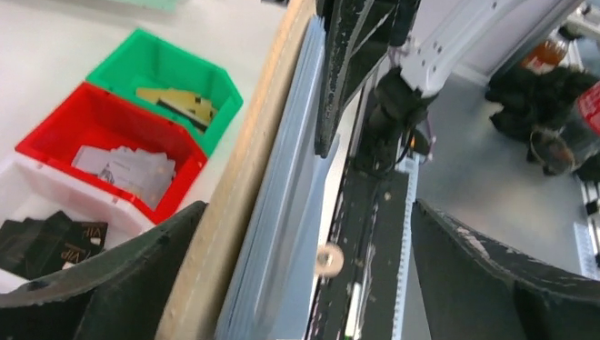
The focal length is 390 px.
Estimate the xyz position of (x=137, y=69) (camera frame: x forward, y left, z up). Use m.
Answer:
(0.602, 0.247, 0.153)

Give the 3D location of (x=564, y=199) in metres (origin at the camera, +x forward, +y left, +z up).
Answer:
(0.758, -0.526, -0.059)

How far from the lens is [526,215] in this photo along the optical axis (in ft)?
2.329

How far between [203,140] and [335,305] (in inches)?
11.30

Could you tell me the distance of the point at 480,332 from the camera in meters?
0.085

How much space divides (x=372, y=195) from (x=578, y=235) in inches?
16.76

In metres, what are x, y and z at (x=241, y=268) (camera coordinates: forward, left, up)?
(0.094, 0.014, -0.023)

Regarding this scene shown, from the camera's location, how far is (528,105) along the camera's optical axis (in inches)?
30.67

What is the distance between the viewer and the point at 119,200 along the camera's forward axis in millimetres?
445

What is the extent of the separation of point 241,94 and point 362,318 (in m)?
0.399

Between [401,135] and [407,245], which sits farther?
[401,135]

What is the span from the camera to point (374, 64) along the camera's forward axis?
0.186 metres

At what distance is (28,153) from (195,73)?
0.801ft

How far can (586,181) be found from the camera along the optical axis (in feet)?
2.625

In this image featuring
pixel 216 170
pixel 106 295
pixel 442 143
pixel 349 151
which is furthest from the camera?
pixel 442 143

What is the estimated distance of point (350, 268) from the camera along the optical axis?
563mm

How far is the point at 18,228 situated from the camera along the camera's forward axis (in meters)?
0.462

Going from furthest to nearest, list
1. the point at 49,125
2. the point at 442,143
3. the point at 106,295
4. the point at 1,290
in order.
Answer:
the point at 442,143, the point at 49,125, the point at 1,290, the point at 106,295

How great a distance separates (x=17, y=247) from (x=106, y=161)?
5.45 inches

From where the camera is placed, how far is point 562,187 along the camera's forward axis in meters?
0.776

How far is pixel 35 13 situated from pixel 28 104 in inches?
7.16

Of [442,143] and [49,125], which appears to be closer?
[49,125]
